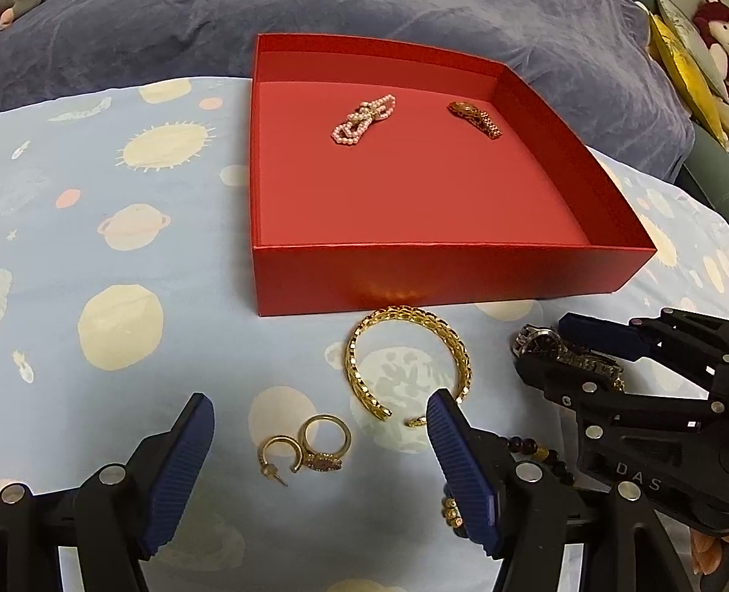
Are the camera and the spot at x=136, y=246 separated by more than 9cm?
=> yep
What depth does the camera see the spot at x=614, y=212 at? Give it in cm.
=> about 21.8cm
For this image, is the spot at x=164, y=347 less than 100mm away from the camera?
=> nope
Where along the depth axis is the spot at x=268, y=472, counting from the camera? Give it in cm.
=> about 13.0cm
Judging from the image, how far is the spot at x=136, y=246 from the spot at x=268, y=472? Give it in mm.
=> about 133mm
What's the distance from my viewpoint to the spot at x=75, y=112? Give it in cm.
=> about 22.4cm
